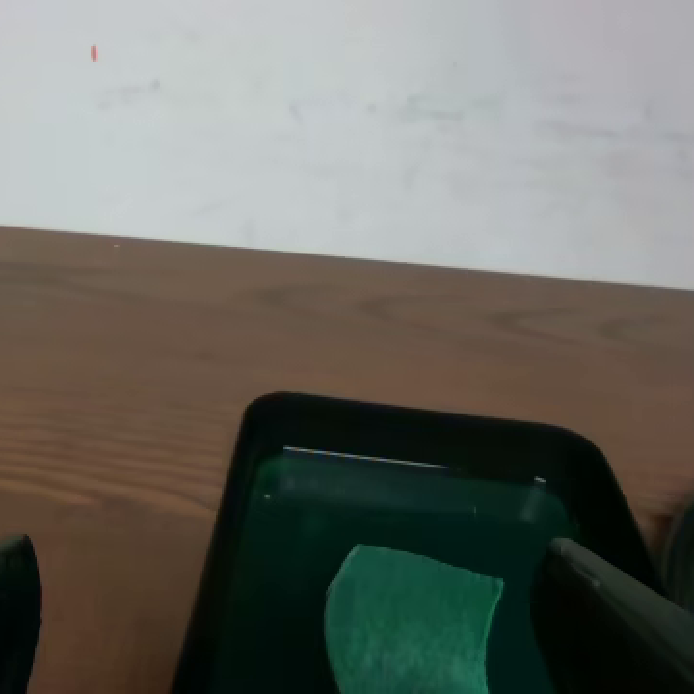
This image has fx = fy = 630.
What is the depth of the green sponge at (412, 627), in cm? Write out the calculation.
Physical span ≈ 6.2 cm
Edges: (324, 614), (486, 639)
Apparent span = sqrt((486 - 324)^2 + (639 - 614)^2) = 164 px
Distance from the camera = focal length * physical span / apparent span = 630 * 6.2 / 164 = 23.8 cm
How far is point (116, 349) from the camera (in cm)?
44.2
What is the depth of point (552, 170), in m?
0.551
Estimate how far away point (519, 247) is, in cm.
59.0
